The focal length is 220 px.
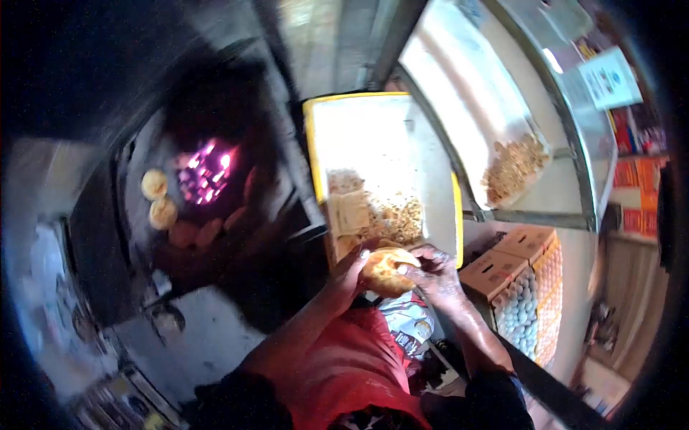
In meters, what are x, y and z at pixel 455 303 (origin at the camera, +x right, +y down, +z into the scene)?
(0.186, 0.137, 0.299)

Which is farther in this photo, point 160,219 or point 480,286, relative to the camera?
point 480,286

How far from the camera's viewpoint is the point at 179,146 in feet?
1.813

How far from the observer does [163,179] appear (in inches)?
21.12

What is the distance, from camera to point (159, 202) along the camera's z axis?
20.22 inches

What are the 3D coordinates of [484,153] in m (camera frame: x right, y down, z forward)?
(0.436, -0.195, 0.536)

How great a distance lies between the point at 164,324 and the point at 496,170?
6.114 ft

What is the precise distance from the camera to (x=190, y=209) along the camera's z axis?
22.30 inches

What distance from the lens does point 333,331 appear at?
575mm

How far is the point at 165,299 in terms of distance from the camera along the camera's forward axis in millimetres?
953

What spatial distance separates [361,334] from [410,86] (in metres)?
0.738

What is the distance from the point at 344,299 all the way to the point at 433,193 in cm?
58.1

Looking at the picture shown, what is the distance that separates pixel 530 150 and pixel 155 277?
1.318m

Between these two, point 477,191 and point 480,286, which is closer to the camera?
point 477,191

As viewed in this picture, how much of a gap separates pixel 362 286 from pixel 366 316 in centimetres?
35.3

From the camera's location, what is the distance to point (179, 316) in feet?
3.267

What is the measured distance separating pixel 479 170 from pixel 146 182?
102.6 centimetres

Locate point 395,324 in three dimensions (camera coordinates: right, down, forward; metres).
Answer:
(0.294, 0.548, 1.020)

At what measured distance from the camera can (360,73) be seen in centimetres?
56.7

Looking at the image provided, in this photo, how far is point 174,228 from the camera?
0.540 m
